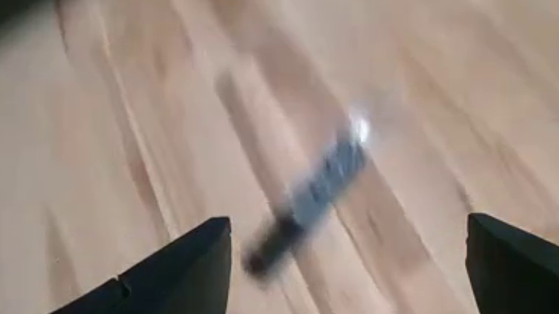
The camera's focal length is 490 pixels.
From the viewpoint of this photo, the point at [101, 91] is 496 mm away.
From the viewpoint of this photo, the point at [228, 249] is 102 mm away.
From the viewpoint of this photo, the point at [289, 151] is 398 mm away.
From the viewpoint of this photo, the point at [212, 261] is 90 mm away.
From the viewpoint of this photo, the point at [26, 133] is 514 mm away.
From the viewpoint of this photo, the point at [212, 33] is 469 mm away.
